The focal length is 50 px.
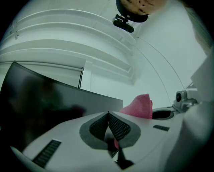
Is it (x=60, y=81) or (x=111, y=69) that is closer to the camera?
(x=60, y=81)

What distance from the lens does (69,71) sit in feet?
2.059

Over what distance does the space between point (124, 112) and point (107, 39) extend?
0.840 metres

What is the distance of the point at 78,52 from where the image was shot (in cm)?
62.9

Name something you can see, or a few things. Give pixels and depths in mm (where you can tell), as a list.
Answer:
- cloth (140, 106): 77 mm
- monitor (50, 100)

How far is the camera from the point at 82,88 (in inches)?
17.50

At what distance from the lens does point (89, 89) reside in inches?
18.80

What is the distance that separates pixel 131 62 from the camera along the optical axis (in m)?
1.100

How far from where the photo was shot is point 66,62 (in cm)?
58.1

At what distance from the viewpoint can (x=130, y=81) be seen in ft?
3.299

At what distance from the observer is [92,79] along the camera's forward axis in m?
0.572

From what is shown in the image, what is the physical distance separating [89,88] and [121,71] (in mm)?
745

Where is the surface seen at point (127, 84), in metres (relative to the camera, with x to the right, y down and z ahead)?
(0.374, -0.026, 0.890)

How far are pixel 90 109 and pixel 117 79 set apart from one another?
70.0cm

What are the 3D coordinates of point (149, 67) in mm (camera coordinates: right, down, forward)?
(800, -346, 767)

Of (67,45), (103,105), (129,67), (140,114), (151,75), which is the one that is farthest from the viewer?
(129,67)

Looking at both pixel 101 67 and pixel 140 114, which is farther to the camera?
pixel 101 67

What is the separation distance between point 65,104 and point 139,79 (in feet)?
3.740
